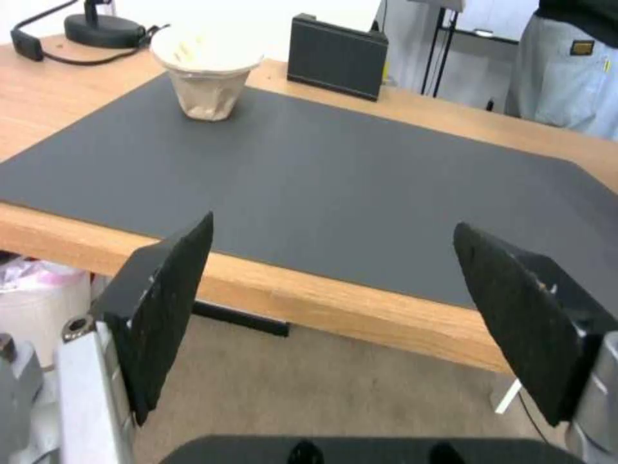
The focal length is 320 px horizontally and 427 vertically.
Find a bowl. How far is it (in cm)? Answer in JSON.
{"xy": [203, 76], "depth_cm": 35.8}
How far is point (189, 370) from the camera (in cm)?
113.8
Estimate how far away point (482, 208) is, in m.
0.372
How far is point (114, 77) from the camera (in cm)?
47.1
